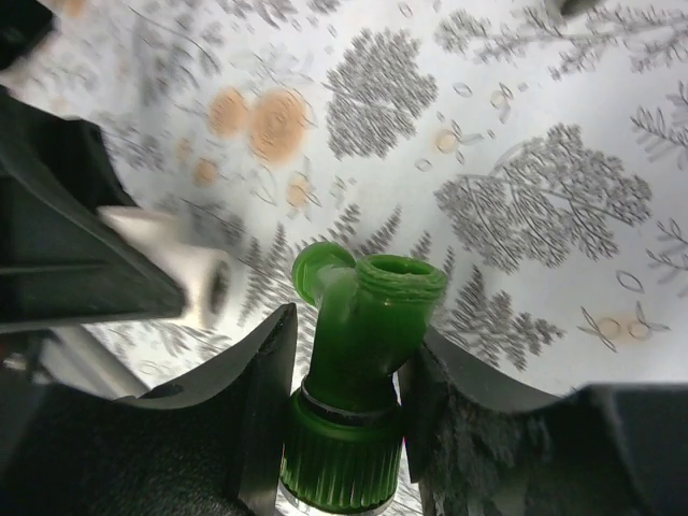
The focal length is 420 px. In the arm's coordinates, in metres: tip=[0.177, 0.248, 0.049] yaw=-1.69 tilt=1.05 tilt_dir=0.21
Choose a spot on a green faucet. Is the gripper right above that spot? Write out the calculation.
Green faucet: pixel (366, 312)
Spot straight below the gripper: (395, 312)
Offset right in the image: about 0.029 m, ignoring height (the point only appears left of the landing spot because of the viewpoint)
Offset up in the image: about 0.002 m
Image right, in the arm's axes = (cos(yaw), sin(yaw)) = (cos(-1.69), sin(-1.69)) = (-0.119, -0.993)
Image up, in the arm's axes = (-sin(yaw), cos(yaw)) = (0.993, -0.119)
Move = offset right * image right + offset up * image up = 0.029 * (-0.119, -0.993) + 0.002 * (0.993, -0.119) = (-0.001, -0.029) m
New position = tip + move = (0.177, 0.248) + (-0.001, -0.029) = (0.176, 0.219) m
Distance to move = sqrt((-0.001)^2 + (-0.029)^2) = 0.029 m
Lined up (within 0.02 m)? 0.029 >= 0.02, so no
